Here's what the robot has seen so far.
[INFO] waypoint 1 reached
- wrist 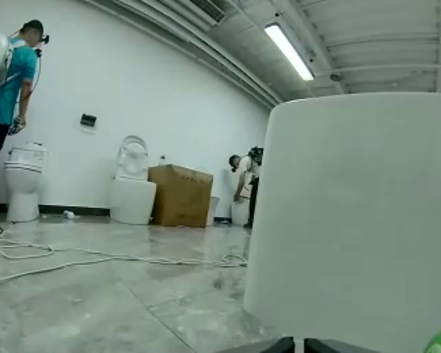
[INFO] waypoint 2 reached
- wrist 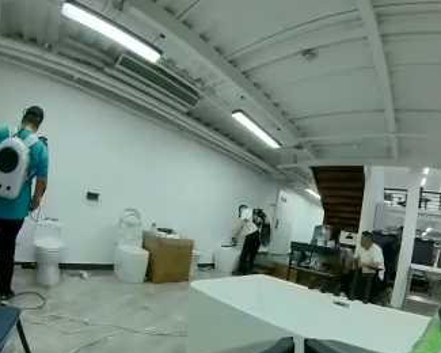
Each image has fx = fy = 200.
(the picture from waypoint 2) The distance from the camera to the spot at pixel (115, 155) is 3.44 meters.
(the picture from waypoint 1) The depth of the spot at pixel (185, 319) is 0.43 meters.
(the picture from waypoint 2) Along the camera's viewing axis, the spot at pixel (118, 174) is 3.45 meters out.
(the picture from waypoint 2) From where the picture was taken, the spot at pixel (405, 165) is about 2.86 meters away.
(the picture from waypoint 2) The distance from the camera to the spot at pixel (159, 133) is 3.94 meters.
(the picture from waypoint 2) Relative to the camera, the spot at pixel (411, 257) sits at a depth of 2.36 meters.
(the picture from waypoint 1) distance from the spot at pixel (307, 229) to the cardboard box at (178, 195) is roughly 2.09 meters
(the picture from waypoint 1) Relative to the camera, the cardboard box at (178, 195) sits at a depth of 2.39 meters.
